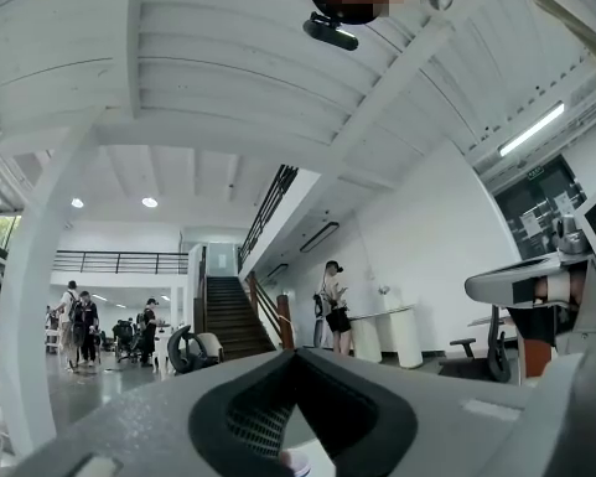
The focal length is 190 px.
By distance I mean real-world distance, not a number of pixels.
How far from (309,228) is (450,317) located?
9.461ft

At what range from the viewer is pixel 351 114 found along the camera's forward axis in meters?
1.75

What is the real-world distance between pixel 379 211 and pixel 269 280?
3.44m

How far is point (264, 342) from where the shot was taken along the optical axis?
10.810ft

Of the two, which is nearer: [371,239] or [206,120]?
[206,120]

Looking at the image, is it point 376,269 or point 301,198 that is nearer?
point 301,198

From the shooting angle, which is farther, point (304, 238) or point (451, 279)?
point (304, 238)

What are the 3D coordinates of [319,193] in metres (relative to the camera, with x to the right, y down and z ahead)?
(0.281, -0.598, 2.475)

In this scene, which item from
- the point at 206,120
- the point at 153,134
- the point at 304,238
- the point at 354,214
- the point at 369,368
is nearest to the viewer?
the point at 369,368

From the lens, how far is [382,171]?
254.3 centimetres

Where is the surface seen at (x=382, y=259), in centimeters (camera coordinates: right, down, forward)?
(136.0, 32.1, 285.9)

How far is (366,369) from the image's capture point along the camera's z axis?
0.238 feet

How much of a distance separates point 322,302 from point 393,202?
1886mm

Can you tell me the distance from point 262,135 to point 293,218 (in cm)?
144.9

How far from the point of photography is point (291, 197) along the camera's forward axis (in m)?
2.82

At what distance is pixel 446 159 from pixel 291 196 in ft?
7.28

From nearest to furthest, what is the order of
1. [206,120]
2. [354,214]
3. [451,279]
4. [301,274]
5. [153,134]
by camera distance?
[153,134] → [206,120] → [451,279] → [354,214] → [301,274]

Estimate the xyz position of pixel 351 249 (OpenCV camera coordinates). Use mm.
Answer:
(1021, 204, 3505)

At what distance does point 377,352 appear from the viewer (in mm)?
2372

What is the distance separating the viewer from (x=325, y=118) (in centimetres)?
177.0

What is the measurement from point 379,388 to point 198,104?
2.07 meters

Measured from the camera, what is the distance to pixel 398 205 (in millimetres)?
2683

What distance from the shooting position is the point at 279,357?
89mm
